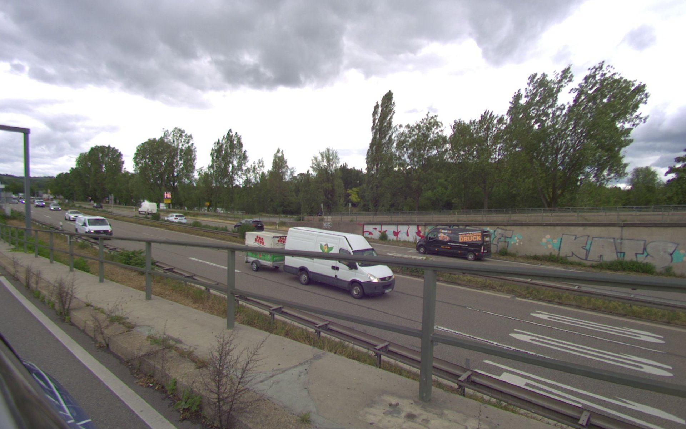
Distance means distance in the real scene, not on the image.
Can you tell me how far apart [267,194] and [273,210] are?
3.68 meters

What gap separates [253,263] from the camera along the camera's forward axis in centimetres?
2057

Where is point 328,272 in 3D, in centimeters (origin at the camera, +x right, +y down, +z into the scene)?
(-42, 263, 1633)

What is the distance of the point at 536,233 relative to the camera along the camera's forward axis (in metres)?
30.0

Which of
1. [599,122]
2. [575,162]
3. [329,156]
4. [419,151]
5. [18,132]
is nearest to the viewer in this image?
[18,132]

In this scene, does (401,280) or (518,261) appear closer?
(401,280)

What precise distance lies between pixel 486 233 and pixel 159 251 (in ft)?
81.2

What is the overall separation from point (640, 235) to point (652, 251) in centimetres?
122

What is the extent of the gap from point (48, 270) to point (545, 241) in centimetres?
3203

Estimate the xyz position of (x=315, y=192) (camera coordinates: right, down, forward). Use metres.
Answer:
(-4.38, -3.92, 69.27)

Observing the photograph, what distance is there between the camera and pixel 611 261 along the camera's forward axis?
1046 inches

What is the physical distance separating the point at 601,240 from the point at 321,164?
45.7 metres

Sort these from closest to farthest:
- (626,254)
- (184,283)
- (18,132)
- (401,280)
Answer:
(184,283), (401,280), (18,132), (626,254)

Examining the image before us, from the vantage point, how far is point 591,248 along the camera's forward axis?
2745 centimetres

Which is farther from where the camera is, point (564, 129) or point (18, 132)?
point (564, 129)

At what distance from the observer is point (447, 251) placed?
96.9 ft

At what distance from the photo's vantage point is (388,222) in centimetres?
4742

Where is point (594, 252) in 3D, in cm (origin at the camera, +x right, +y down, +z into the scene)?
(1975, 293, 2738)

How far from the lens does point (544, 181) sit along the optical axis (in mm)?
43113

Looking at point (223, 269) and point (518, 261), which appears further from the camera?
point (518, 261)

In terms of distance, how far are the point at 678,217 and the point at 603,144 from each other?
1026cm

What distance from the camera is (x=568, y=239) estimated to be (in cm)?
2852

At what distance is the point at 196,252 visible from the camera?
2685cm
